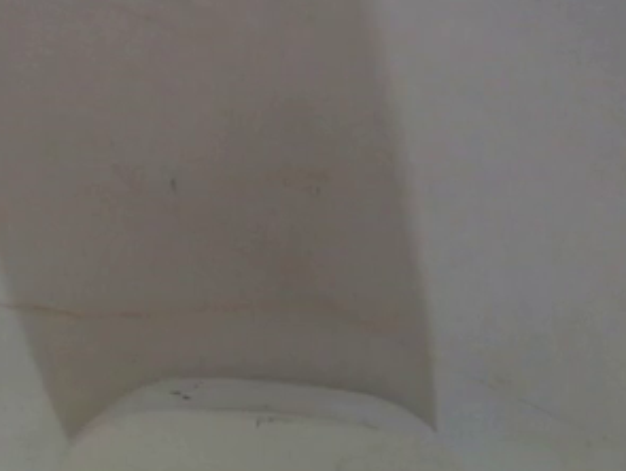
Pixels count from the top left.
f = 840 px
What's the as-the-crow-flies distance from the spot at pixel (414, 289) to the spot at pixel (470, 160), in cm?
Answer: That's roughly 2 centimeters.
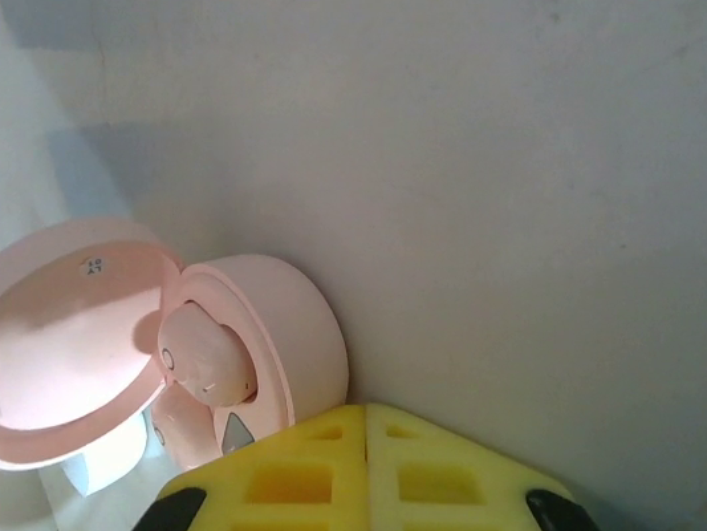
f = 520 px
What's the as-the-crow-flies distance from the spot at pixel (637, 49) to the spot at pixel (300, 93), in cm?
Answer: That's roughly 5 centimeters.
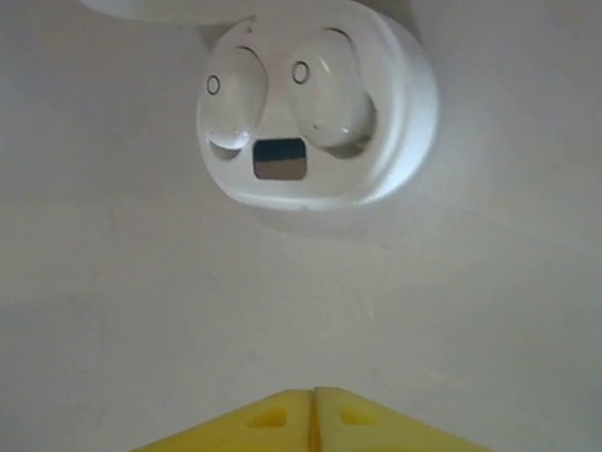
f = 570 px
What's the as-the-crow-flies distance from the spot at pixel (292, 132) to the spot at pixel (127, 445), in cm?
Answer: That's roughly 15 centimeters.
